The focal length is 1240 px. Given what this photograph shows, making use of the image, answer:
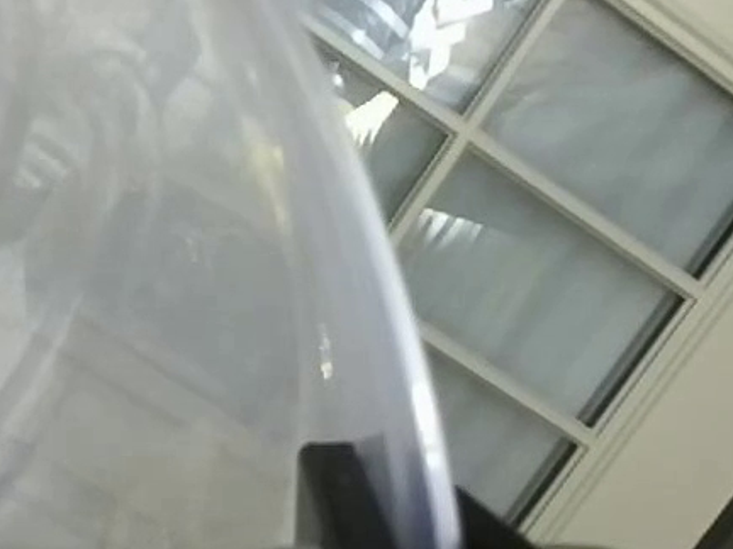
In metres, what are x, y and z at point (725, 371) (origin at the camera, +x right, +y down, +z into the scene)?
(0.366, 0.105, 1.376)

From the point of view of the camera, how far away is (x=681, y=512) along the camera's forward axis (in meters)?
1.39

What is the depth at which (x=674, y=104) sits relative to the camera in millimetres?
1333

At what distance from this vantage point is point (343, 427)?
184mm

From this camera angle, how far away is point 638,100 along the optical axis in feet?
4.34

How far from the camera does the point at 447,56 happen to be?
1.27 meters

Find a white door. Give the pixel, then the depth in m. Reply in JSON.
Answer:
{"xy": [553, 158], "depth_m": 1.317}

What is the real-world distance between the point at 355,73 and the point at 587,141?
0.25 meters

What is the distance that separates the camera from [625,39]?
130.9 cm

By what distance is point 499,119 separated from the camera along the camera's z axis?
129.6 cm

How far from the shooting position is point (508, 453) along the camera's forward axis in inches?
53.93

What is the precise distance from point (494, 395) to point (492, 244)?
162 millimetres

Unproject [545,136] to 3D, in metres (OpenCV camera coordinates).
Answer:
(0.173, -0.136, 1.310)

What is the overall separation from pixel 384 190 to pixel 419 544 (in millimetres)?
1145
